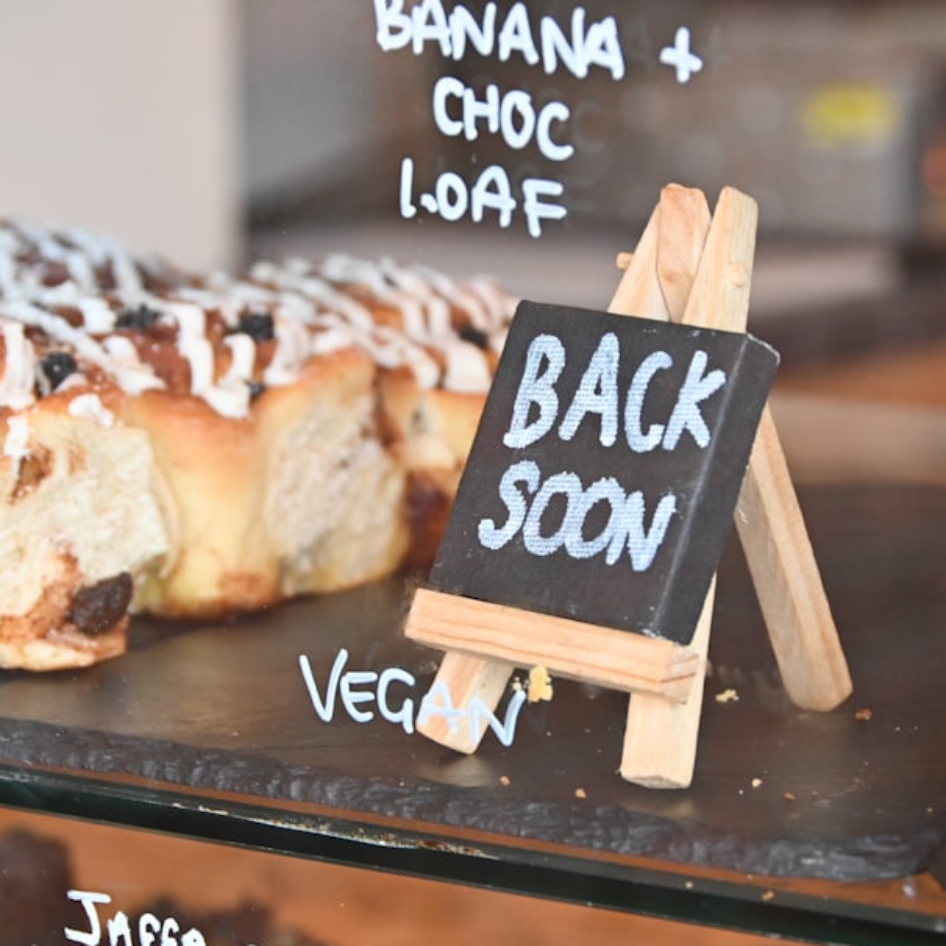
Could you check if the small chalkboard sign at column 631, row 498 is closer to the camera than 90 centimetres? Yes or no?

yes

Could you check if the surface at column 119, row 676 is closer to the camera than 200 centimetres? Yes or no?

yes

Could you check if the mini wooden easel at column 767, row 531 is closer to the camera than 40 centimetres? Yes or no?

no

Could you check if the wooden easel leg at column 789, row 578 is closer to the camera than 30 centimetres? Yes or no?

no

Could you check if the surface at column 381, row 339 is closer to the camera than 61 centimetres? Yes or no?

no

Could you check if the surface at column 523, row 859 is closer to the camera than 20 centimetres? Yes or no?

no

